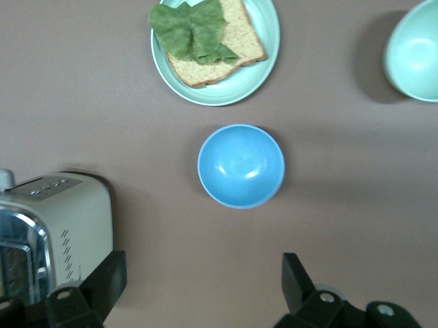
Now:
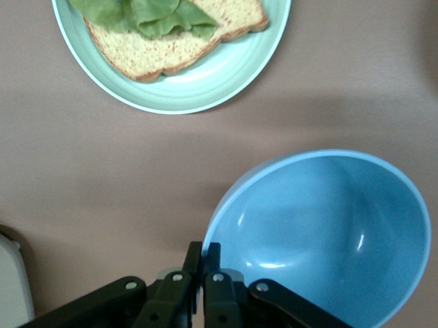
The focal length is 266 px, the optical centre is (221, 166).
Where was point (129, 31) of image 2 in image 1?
[190, 60]
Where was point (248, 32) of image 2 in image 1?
[256, 61]
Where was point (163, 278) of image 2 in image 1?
on the gripper
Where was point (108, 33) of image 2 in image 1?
[179, 61]
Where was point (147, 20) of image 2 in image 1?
[202, 55]
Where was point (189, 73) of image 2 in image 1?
[221, 83]
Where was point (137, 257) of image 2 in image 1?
[182, 198]
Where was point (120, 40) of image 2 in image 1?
[185, 65]
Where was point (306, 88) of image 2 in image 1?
[289, 93]
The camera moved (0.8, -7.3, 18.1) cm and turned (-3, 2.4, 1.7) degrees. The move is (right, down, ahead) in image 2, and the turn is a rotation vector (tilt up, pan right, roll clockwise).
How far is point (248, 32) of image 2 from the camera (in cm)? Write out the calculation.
Match in image 1: (256, 61)
Lens distortion: small
Without the rotation = (256, 61) rotated by (3, -2.4, -1.7) degrees = (242, 44)
Parallax in y = 44 - 32 = 12 px
Pixels from centre = 44 - 166 = -122 px
Depth = (focal length · move down - pixels from centre · move ahead) / parallax = (266 · (-7.3) - (-122) · 18.1) / 12 = (-1941.8 - (-2208.2)) / 12 = 266.4 / 12 = 22.2 cm
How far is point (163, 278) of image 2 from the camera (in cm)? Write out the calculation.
Match in image 1: it moves with the camera, so can't triangulate
Depth ≈ 12.1 cm
